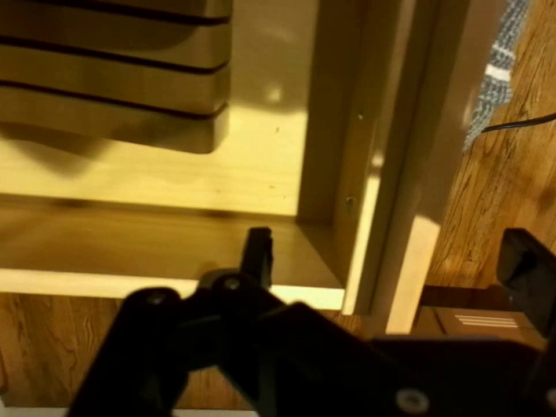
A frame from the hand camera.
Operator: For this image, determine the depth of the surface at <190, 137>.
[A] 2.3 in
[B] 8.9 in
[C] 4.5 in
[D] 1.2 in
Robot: [B] 8.9 in
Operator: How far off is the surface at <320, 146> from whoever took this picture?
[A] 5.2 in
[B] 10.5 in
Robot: [B] 10.5 in
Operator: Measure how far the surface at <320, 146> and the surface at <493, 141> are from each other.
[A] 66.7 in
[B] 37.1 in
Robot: [B] 37.1 in
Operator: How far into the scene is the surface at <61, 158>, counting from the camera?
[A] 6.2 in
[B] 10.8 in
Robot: [B] 10.8 in
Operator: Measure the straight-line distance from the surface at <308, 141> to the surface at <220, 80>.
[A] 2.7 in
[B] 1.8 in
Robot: [A] 2.7 in
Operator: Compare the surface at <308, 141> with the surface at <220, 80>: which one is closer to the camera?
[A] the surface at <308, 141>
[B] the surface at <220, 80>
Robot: [B] the surface at <220, 80>
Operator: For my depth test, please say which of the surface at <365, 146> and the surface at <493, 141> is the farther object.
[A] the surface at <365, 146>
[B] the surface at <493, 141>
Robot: [B] the surface at <493, 141>
